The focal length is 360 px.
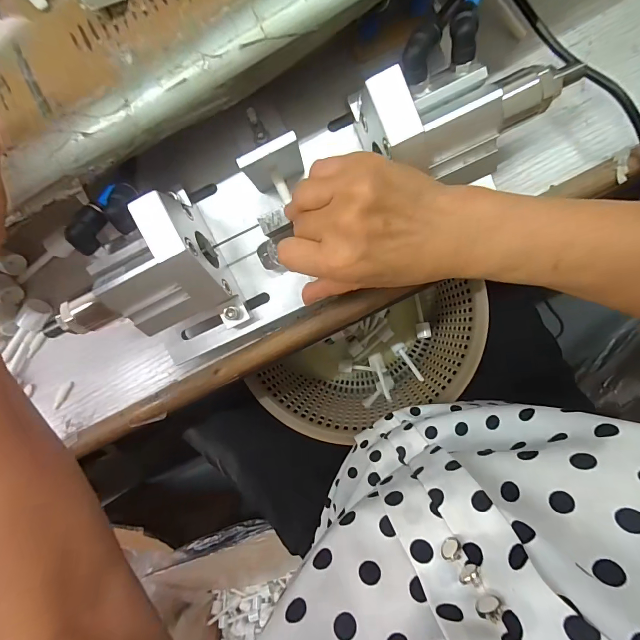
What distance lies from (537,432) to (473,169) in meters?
0.173

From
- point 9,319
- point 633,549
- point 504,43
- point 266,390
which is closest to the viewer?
point 633,549

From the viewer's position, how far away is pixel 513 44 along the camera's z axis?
28.5 cm

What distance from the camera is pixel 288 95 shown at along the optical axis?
0.846ft

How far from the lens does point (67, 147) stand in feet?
0.648

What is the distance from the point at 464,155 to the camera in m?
0.221

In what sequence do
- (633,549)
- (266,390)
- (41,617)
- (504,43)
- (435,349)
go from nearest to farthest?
(633,549)
(41,617)
(504,43)
(266,390)
(435,349)

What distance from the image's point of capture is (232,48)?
0.185m

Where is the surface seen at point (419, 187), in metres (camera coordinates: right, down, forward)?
(0.052, -0.069, 0.188)

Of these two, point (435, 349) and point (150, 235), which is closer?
point (150, 235)

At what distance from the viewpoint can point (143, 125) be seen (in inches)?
7.88

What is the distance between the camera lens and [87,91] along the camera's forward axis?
0.209m

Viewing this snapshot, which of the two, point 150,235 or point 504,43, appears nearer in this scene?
point 150,235

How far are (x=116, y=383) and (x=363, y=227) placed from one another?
0.278 meters

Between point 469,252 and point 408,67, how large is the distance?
104mm

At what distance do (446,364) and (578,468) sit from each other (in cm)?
29.2

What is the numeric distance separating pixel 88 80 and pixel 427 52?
192 mm

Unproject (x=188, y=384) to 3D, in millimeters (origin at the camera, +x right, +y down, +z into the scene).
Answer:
(-112, 56, 306)

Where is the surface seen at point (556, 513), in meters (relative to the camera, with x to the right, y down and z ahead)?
(0.118, 0.097, 0.177)

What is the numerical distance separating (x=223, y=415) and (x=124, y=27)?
378mm

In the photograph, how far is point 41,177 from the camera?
0.206m

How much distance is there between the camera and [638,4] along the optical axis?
0.887 feet

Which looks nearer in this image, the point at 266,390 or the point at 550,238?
the point at 550,238
